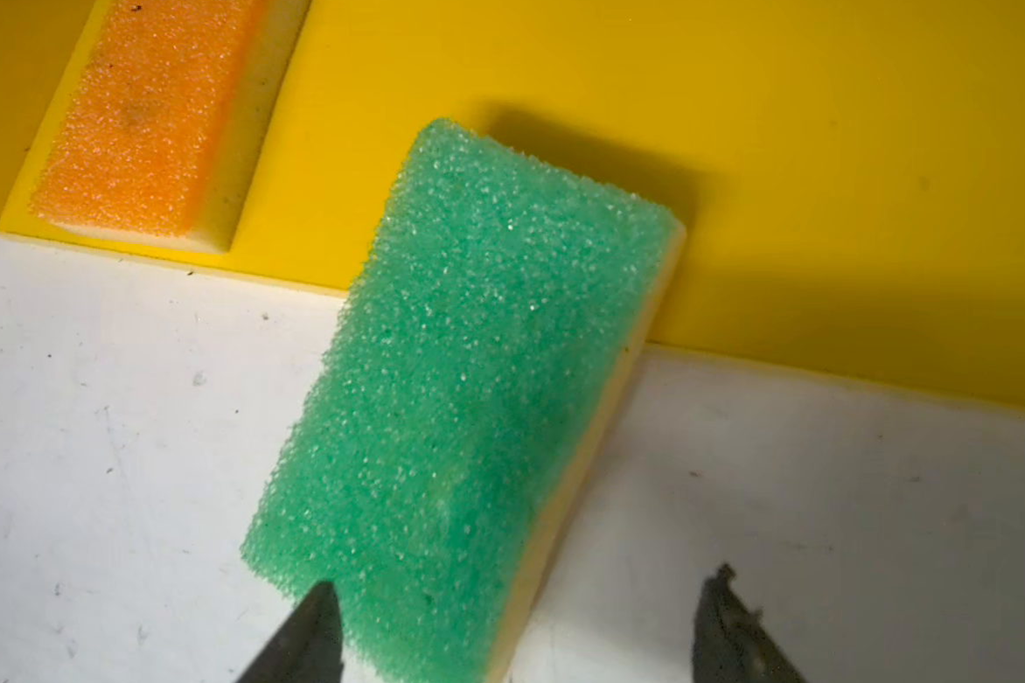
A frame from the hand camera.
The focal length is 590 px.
the green sponge span across: 0.07 m
viewer distance to the green sponge: 0.14 m
the green sponge estimated length: 0.12 m
